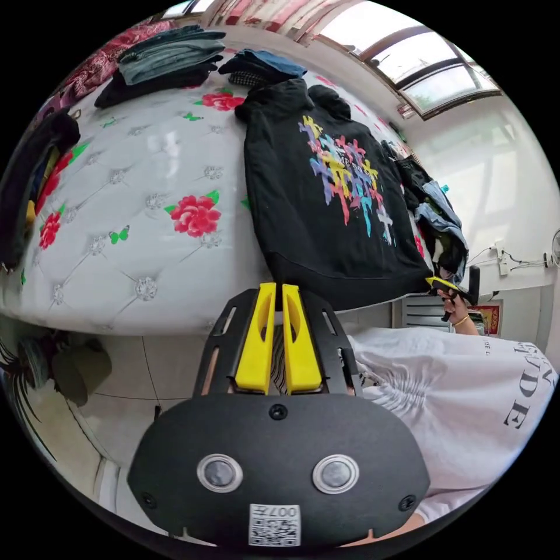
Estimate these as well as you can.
pixel (x=287, y=419) z distance from camera: 4.4 centimetres
sensor-to-pixel (x=229, y=419) distance: 4.3 centimetres
sensor-to-pixel (x=244, y=427) distance: 4.1 centimetres
